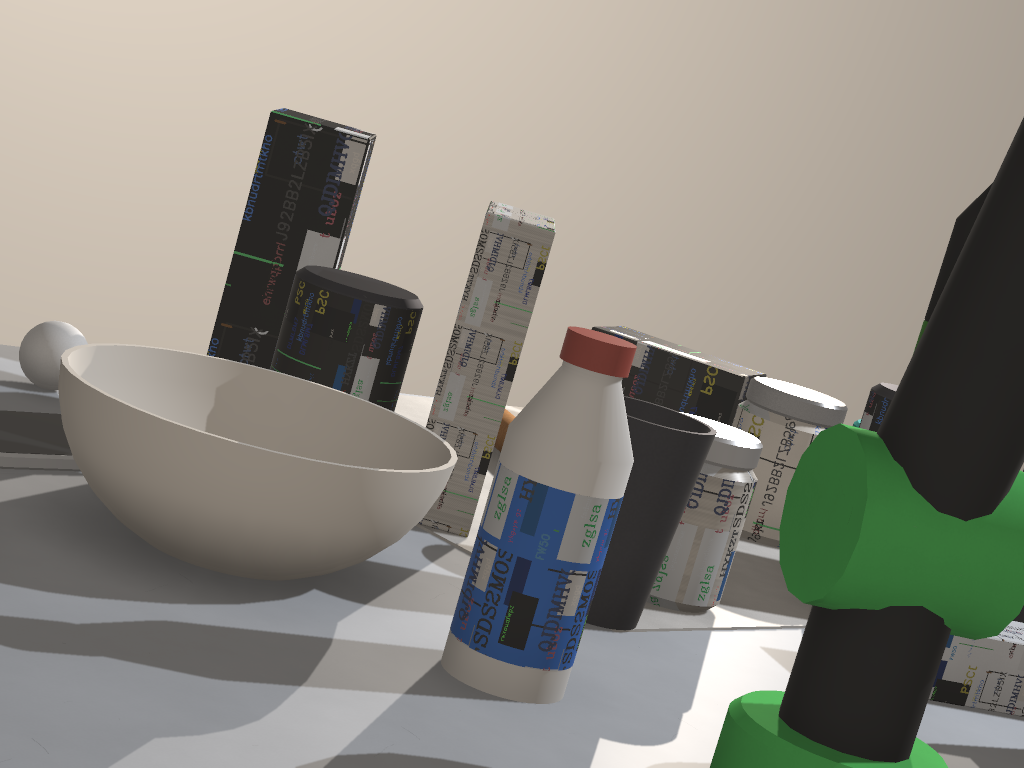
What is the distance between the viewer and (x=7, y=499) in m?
0.919

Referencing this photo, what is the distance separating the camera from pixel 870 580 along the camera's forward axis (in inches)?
29.60

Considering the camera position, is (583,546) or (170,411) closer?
(583,546)

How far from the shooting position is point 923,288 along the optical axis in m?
6.080

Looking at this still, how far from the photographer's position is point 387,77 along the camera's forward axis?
5.061 meters

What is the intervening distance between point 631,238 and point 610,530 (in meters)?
4.724

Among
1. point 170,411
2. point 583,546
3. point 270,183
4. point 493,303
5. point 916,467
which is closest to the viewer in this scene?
point 916,467

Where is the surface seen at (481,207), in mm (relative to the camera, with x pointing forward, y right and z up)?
(5289, -80, 463)

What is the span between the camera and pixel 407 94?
510.0 cm

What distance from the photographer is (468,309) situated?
1.069m

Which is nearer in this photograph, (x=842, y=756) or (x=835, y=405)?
(x=842, y=756)

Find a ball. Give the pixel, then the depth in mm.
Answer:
(47, 351), 1140 mm

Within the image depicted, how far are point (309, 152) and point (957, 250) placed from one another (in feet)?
1.648

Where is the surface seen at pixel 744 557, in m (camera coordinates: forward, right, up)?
(1.242, 0.143, -0.107)

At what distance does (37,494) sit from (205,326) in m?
4.111

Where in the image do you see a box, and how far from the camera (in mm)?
[486,353], 1072 mm

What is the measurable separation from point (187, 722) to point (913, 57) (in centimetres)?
537.8

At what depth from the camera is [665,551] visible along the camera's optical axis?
0.993 m

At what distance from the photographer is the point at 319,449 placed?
1012mm
